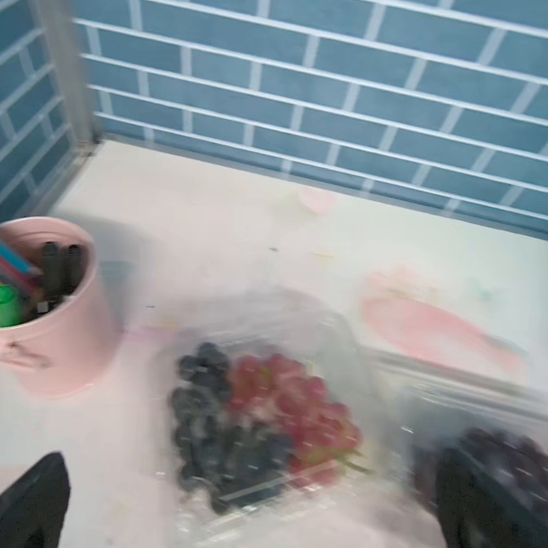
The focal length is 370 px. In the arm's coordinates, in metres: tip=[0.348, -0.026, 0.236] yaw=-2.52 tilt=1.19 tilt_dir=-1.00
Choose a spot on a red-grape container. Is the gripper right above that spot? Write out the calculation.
Red-grape container: pixel (227, 403)
Spot straight below the gripper: (211, 542)
Error right in the picture ≈ 0.007 m
Error up in the picture ≈ 0.085 m
Picture right, in the arm's axes = (cos(yaw), sin(yaw)) = (cos(-2.52), sin(-2.52)) = (-0.813, -0.582)
Picture up, in the arm's axes = (-sin(yaw), cos(yaw)) = (0.582, -0.813)
Move = error right · picture right + error up · picture up = 0.007 · (-0.813, -0.582) + 0.085 · (0.582, -0.813) = (0.044, -0.073) m
Goal = tip + move = (0.348, -0.026) + (0.044, -0.073) = (0.392, -0.099) m
Length of the move = √(0.044² + (-0.073)²) = 0.085 m
Lined up (within 0.02 m)? 0.085 ≥ 0.02, so no
